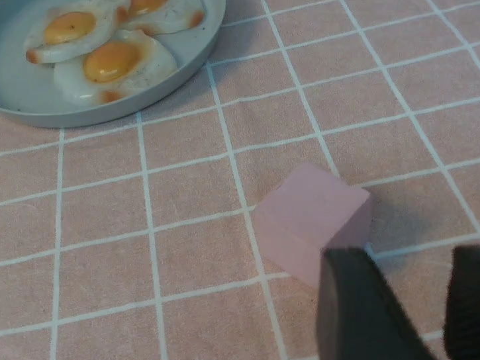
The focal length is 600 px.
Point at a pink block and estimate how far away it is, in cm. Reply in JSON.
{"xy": [313, 217], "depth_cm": 23.9}
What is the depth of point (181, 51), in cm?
39.1
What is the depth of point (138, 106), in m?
0.357
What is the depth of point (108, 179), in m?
0.329
